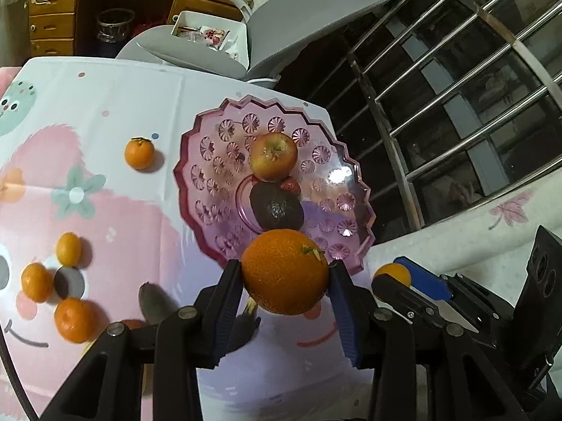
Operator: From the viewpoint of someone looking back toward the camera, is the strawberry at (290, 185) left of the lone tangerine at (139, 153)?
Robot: yes
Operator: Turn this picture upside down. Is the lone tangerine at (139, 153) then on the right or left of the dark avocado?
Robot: right
